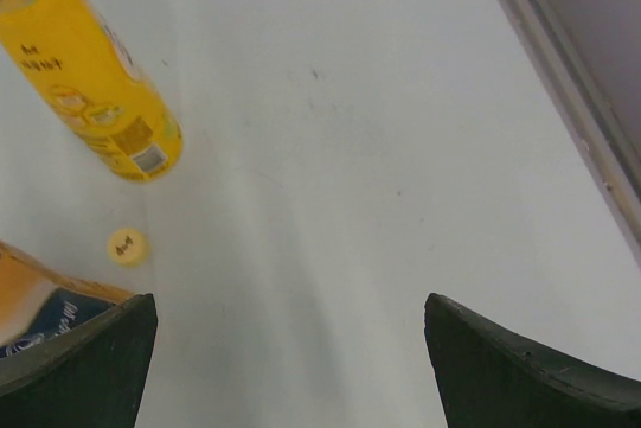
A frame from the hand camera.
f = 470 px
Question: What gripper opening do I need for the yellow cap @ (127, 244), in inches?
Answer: I'd estimate 1.3 in.

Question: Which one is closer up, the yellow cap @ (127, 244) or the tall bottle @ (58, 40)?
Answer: It looks like the tall bottle is nearer.

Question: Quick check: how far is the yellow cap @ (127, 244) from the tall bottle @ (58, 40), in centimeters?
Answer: approx 15.8 cm

